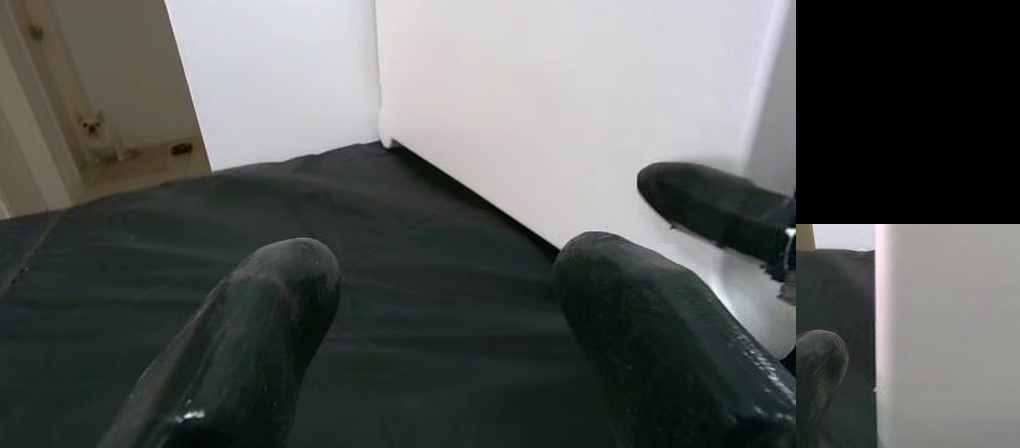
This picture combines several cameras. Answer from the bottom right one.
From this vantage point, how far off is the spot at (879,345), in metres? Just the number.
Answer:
0.073
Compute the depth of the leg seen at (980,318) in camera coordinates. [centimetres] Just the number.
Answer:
6.5
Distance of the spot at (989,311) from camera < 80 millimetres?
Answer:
Yes.
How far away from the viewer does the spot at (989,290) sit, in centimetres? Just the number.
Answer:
6.3
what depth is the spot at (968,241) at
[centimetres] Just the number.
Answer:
5.9
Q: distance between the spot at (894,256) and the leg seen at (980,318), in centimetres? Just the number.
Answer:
2.0
